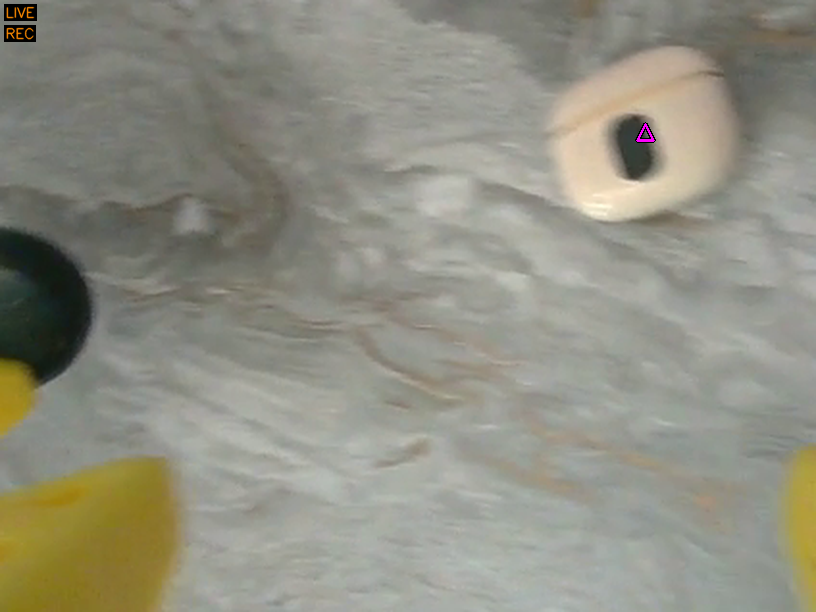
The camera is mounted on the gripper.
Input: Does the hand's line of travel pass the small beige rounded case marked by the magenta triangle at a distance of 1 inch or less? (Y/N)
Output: N.
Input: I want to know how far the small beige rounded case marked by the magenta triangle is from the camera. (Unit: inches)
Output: 8.2 inches.
